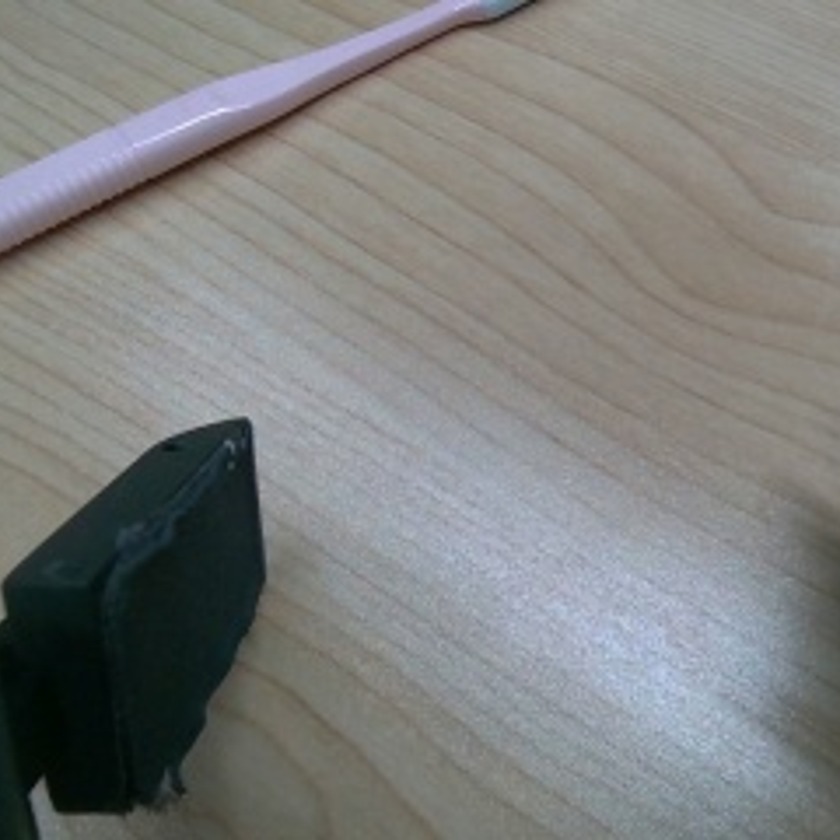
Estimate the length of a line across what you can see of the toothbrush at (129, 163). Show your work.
Real size ≈ 1.1 cm
Opposite edges: (112, 127), (139, 184)
Size in the image = √((139 − 112)² + (184 − 127)²) = 63 px
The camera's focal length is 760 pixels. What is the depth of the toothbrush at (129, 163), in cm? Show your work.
Distance from the camera = focal length × real size / size in the image = 760 × 1.1 / 63 = 13.3 cm
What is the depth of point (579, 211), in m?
0.13
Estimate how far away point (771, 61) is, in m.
0.15
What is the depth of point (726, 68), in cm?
15.3
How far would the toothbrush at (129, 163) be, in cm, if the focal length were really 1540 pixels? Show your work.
Distance from the camera = focal length × real size / size in the image = 1540 × 1.1 / 63 = 26.9 cm
